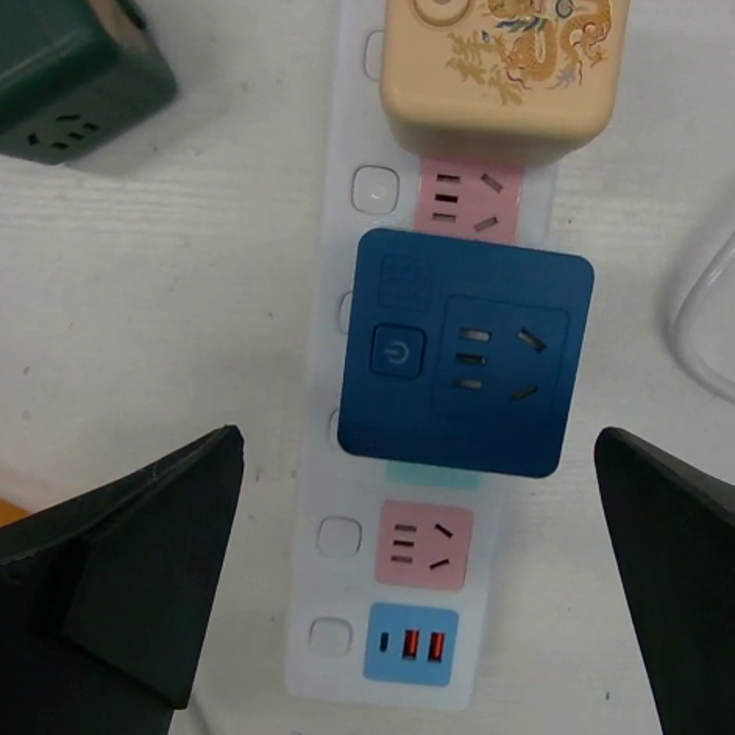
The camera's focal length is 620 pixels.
1. Were the white socket strip located at (x=372, y=177) swapped with the dark green socket cube located at (x=35, y=72), would the white socket strip located at (x=372, y=177) move toward the right side of the frame?
No.
2. Of the two ends of the x-interval covering the white socket strip located at (x=372, y=177) and the dark green socket cube located at (x=35, y=72), which, left or right, is set by the dark green socket cube located at (x=35, y=72)?
Left.
